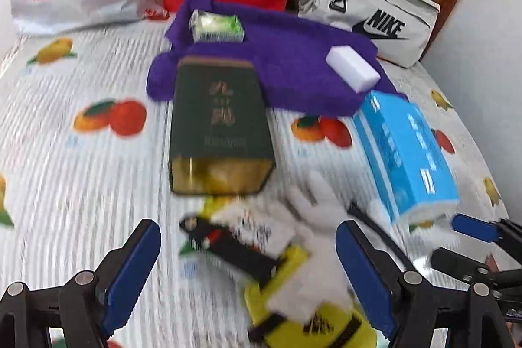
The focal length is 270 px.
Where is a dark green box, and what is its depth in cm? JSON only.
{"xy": [218, 124], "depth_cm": 20.2}
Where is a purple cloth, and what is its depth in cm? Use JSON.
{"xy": [288, 64], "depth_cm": 37.8}
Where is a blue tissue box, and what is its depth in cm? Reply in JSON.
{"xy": [404, 150], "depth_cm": 25.0}
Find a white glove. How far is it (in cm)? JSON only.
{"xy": [311, 242], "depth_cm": 19.5}
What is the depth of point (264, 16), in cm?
41.7
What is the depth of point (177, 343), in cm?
15.4
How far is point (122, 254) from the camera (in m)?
0.085
